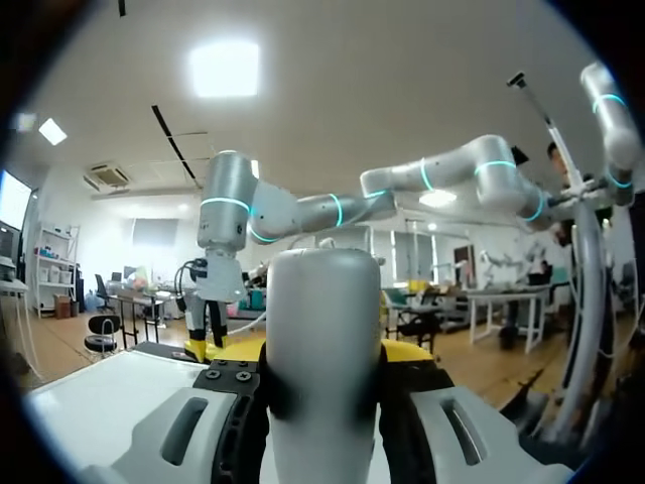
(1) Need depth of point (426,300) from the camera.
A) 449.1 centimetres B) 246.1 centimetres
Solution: B)
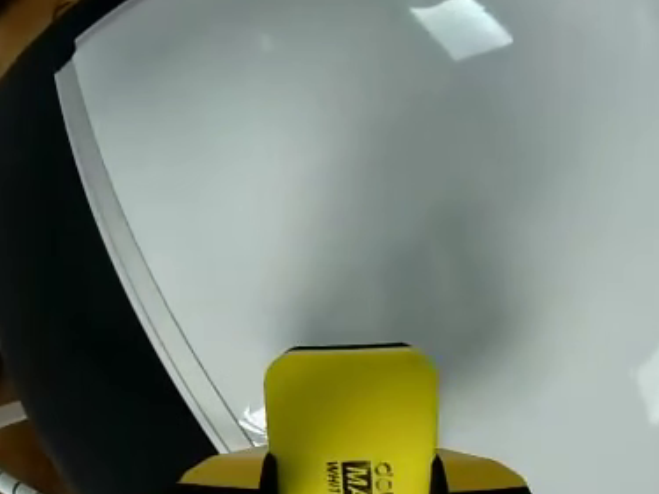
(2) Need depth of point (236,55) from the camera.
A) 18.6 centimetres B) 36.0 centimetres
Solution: A)
